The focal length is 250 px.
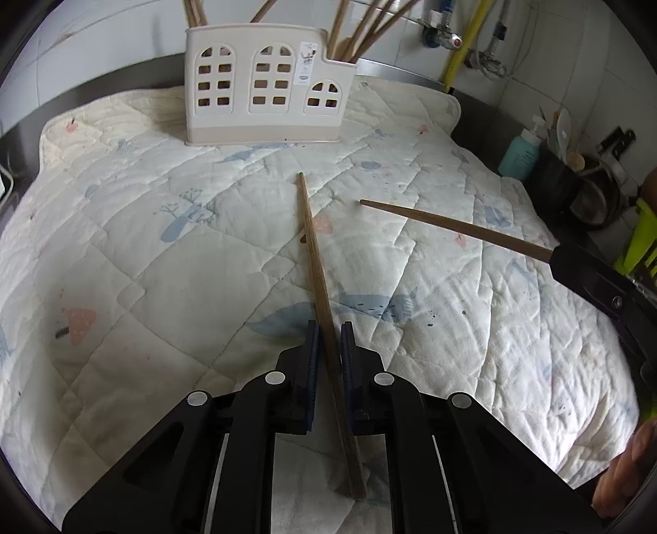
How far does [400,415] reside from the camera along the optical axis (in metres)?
0.06

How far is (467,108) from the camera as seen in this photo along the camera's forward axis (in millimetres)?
410

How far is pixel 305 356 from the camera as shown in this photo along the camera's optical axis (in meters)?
0.09

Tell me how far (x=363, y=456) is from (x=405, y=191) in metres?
0.23

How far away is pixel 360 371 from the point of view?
8.5 centimetres

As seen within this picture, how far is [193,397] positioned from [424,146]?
0.42 m

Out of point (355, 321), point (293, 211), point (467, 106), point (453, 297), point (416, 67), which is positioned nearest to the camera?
point (355, 321)

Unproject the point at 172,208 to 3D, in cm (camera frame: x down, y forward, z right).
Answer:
(-4.4, 16.3, -12.1)

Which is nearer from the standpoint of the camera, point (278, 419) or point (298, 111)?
point (278, 419)

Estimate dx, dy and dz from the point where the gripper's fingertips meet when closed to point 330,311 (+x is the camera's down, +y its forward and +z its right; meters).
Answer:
(-0.011, 0.002, 0.000)

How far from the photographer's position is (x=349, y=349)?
9.7 centimetres

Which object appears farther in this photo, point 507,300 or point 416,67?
point 416,67

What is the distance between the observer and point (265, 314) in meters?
0.13

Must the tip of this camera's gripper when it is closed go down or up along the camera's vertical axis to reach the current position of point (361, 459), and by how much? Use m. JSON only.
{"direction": "down", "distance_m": 0.049}

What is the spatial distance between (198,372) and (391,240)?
151mm

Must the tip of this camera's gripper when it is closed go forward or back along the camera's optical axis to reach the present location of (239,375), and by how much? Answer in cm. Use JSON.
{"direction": "back", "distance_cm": 2.8}

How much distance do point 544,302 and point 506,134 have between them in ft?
1.58

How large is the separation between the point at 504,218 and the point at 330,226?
22.5 centimetres

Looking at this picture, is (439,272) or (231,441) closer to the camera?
(231,441)

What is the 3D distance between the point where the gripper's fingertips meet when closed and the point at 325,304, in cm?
1.4

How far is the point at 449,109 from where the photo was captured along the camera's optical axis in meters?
0.39

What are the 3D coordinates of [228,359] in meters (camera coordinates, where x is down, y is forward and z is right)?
(0.044, 0.106, -0.048)

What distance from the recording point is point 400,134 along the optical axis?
36.9 centimetres

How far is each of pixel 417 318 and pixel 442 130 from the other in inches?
17.96

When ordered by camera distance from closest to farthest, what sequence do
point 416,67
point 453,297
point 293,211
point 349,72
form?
point 453,297 → point 293,211 → point 349,72 → point 416,67

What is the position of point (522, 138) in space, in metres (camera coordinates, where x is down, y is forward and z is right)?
(-0.251, 0.343, 0.378)

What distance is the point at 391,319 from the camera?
0.456 feet
